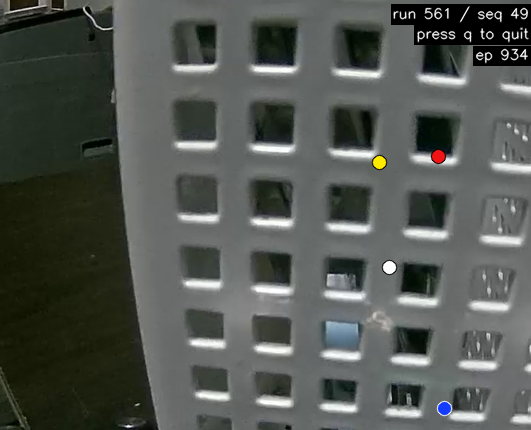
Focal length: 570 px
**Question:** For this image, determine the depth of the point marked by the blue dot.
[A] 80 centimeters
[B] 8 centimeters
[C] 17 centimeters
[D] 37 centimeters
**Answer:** B

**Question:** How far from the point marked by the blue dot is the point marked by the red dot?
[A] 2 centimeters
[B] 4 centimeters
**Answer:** B

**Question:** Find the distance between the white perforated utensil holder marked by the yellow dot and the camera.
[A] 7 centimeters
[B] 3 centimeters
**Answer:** A

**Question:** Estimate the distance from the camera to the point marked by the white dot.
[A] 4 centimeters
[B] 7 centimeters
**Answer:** B

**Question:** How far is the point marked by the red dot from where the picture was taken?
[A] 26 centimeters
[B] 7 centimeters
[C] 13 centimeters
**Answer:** B

